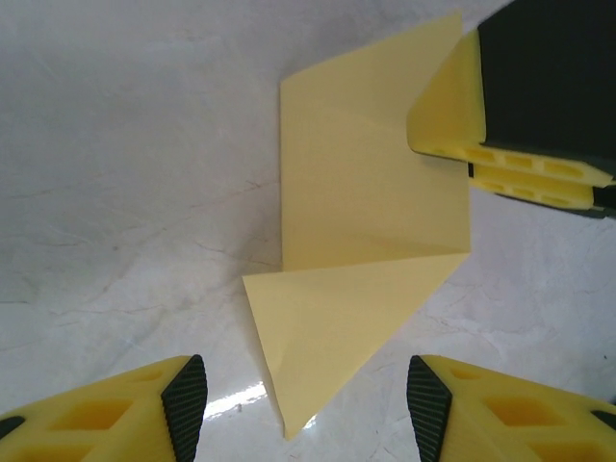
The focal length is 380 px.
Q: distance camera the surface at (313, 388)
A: Estimated at 18.9 centimeters.
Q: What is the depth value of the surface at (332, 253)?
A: It's roughly 17.8 centimeters from the lens.
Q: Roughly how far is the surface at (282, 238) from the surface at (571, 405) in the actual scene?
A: I get 15.6 centimeters.
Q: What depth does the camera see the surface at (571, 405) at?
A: Roughly 6.3 centimeters from the viewpoint.
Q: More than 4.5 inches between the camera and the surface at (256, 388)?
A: yes
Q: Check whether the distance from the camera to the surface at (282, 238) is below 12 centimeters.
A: no
